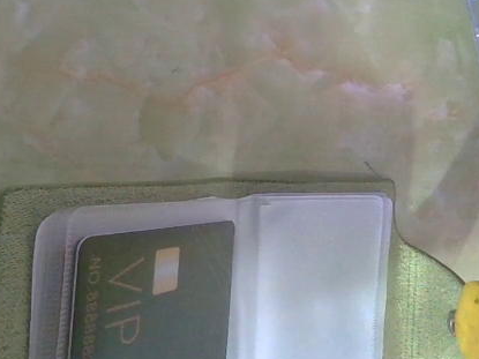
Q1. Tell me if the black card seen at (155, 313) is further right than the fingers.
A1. nope

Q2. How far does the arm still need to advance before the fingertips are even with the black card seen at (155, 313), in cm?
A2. approximately 1.0 centimetres

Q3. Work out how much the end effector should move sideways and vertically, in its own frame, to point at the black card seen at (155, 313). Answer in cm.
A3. left 1.9 centimetres, down 2.4 centimetres

